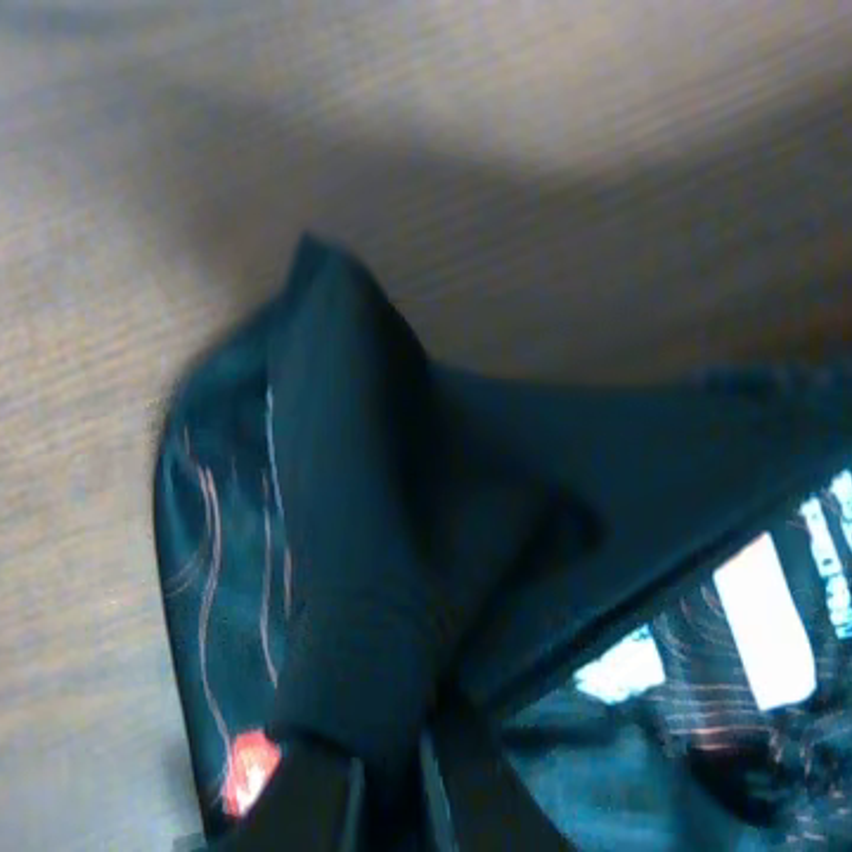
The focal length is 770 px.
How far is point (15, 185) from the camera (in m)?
0.271
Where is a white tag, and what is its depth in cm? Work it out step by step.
Location: (763, 618)
Edges: (741, 552), (793, 704)
Apparent span = sqrt((793 - 741)^2 + (704 - 552)^2) = 161 px
True span ≈ 6.0 cm
Depth = focal length * true span / apparent span = 770 * 6.0 / 161 = 28.7 cm
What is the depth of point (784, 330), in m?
0.289
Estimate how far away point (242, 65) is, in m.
0.277
